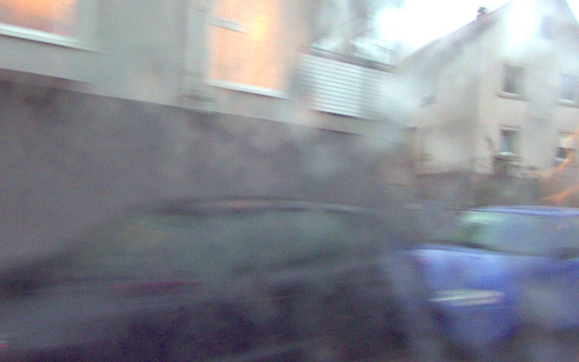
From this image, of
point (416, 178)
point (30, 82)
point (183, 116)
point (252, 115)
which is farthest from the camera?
point (416, 178)

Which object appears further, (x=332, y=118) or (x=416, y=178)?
(x=416, y=178)

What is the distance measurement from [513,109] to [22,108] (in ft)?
69.6

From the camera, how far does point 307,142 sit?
859cm

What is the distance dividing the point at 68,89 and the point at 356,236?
464cm

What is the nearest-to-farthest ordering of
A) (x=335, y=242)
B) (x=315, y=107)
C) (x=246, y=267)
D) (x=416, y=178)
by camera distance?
1. (x=246, y=267)
2. (x=335, y=242)
3. (x=315, y=107)
4. (x=416, y=178)

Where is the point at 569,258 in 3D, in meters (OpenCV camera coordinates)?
(2.92, 0.78, 5.46)

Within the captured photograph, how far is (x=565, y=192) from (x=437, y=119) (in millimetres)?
5868

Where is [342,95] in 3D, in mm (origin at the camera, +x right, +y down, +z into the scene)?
(908, -1435, 8852)

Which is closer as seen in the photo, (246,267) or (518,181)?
(246,267)

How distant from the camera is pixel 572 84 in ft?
78.4

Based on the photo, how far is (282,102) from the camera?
810cm

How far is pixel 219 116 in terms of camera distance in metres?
7.58

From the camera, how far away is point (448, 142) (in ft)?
73.6

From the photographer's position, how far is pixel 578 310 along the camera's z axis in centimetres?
548

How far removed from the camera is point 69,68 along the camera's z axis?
5.84m

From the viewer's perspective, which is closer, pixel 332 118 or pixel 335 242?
pixel 335 242

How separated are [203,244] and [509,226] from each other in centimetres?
497

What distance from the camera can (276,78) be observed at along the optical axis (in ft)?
26.8

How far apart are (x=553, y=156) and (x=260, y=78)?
63.4 ft

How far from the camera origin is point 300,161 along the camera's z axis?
855cm

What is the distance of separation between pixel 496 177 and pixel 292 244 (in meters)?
20.5

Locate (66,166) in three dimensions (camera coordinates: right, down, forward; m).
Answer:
(-3.02, -0.19, 6.49)
